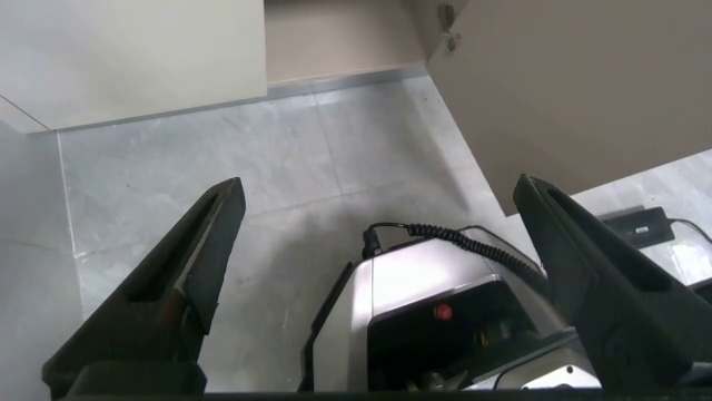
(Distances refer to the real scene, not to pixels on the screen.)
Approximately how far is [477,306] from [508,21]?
1.650 ft

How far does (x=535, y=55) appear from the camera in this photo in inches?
24.41

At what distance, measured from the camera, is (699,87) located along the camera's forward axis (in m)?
0.44

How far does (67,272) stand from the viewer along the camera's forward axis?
0.69 metres

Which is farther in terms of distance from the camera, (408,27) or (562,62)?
(408,27)

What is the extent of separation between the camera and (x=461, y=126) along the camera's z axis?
85.4 centimetres

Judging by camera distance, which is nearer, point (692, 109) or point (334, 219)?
point (692, 109)

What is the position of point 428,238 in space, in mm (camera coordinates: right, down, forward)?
(126, 57, 612)

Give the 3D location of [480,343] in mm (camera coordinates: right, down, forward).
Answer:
(207, 227, 593)

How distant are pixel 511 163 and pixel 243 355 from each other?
0.68 meters

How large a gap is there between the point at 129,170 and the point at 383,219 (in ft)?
1.86

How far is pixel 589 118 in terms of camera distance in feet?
1.87

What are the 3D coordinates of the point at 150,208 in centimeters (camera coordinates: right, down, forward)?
(-43.0, 0.9, 77.1)

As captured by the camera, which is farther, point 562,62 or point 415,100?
point 415,100

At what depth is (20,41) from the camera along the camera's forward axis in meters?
0.45

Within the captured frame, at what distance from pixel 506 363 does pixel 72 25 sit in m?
0.68

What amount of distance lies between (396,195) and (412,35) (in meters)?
0.37

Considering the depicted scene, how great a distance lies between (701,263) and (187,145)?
1384 mm

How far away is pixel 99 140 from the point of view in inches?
30.54

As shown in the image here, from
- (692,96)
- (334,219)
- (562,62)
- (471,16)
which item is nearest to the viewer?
(692,96)

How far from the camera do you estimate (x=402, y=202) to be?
89.1 cm

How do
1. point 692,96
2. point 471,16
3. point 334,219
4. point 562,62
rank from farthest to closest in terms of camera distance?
1. point 334,219
2. point 471,16
3. point 562,62
4. point 692,96

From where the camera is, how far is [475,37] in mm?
728
